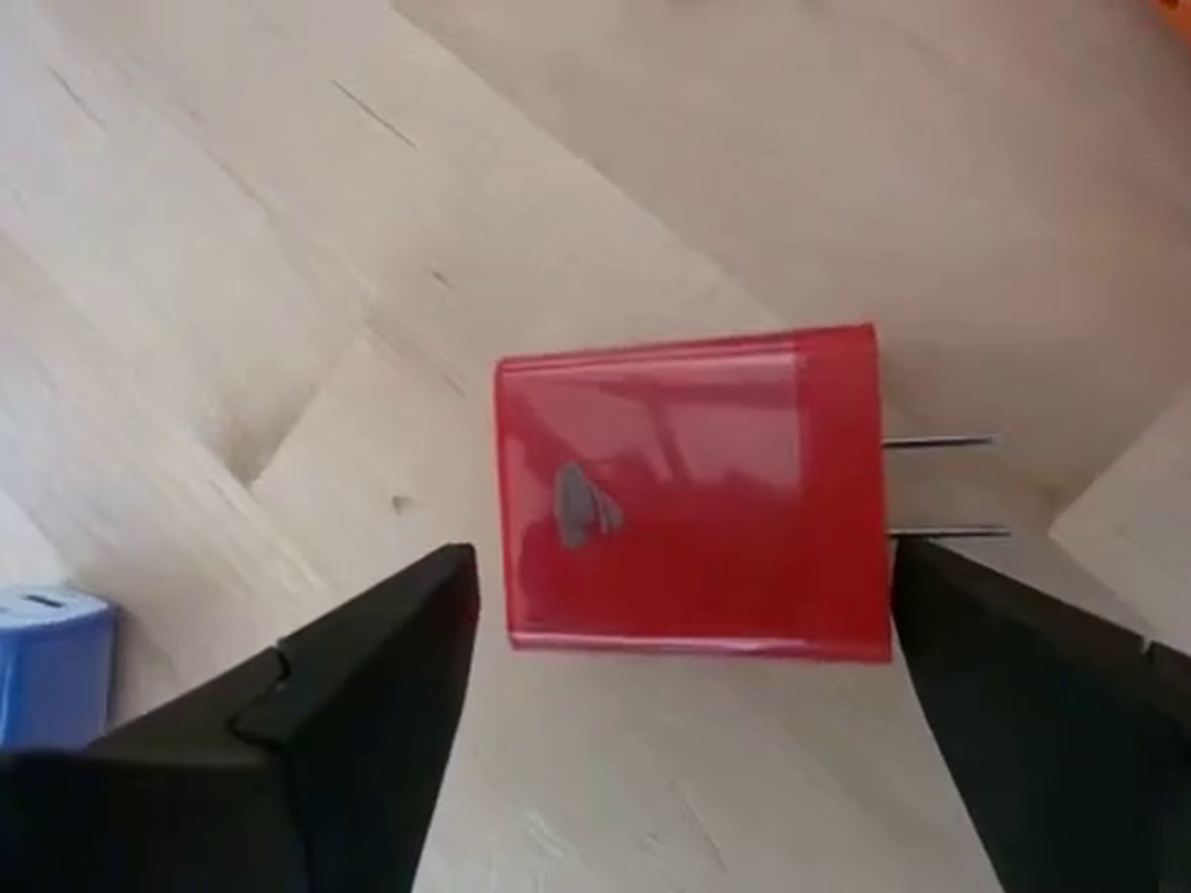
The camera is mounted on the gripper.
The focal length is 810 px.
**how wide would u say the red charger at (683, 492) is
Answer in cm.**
It measures about 5.2 centimetres.

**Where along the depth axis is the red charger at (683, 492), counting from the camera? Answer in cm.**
10.8 centimetres, roughly.

